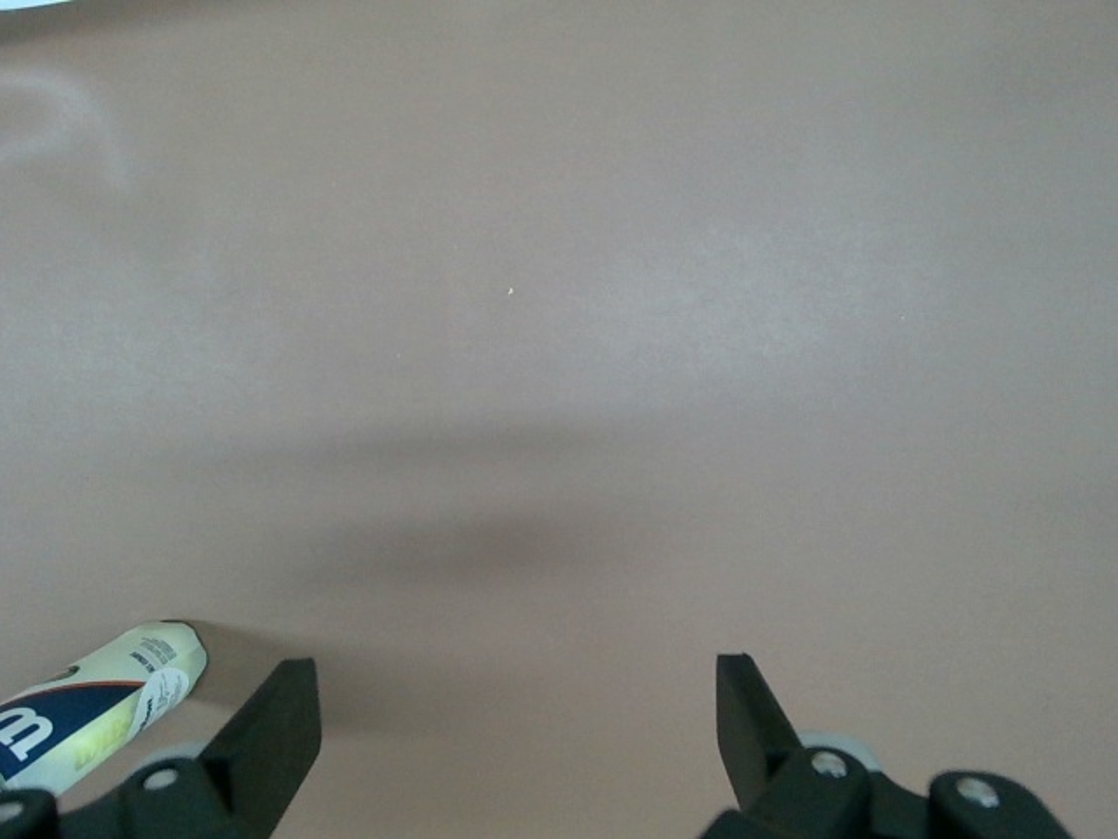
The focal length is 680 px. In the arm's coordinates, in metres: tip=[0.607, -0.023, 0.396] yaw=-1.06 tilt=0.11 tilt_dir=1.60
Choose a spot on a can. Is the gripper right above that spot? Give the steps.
Can: at (63, 726)
Where the gripper would land: (591, 462)
Offset right in the image ≈ -0.331 m
Offset up in the image ≈ -0.149 m
Image right, in the arm's axes = (cos(yaw), sin(yaw)) = (cos(-1.06), sin(-1.06)) = (0.489, -0.872)
Image up, in the arm's axes = (-sin(yaw), cos(yaw)) = (0.872, 0.489)
Move = offset right × image right + offset up × image up = -0.331 × (0.489, -0.872) + (-0.149) × (0.872, 0.489) = (-0.292, 0.216) m
New position = tip + move = (0.607, -0.023) + (-0.292, 0.216) = (0.315, 0.193) m
Distance to move = √((-0.292)² + 0.216²) = 0.363 m
Lined up (within 0.02 m)? 0.363 ≥ 0.02, so no
